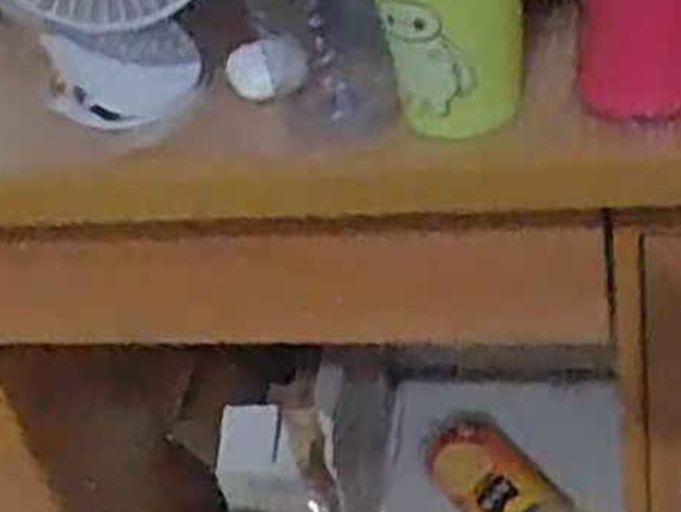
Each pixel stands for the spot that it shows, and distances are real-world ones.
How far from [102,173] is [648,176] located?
32.5 cm

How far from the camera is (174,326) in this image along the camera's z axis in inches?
31.42

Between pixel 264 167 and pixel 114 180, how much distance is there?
9.7 centimetres

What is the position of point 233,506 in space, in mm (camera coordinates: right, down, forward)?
(-115, 271, 1236)

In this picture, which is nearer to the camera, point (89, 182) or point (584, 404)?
point (89, 182)

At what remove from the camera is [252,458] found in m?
1.202

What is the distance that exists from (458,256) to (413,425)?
0.704 metres

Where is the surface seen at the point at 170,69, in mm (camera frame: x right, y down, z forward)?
(-106, -116, 713)

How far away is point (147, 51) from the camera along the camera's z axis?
2.399 ft

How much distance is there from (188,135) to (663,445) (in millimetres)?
399

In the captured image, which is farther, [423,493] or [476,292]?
[423,493]

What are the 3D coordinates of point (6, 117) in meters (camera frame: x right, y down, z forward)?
(-0.211, -0.087, 0.726)

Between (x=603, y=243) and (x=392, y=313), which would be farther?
(x=392, y=313)

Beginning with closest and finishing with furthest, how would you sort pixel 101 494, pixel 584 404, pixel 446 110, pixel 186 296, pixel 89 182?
pixel 446 110 < pixel 89 182 < pixel 186 296 < pixel 101 494 < pixel 584 404

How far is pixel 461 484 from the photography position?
137.7cm

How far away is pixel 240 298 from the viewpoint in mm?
764

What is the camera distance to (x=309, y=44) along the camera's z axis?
0.621m

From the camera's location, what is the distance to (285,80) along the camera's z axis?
650 millimetres

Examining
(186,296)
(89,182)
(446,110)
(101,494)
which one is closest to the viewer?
(446,110)

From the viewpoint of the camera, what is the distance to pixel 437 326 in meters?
0.765

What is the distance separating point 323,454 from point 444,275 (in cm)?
53.7

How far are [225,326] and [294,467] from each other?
1.510ft

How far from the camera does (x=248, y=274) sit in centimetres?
74.5
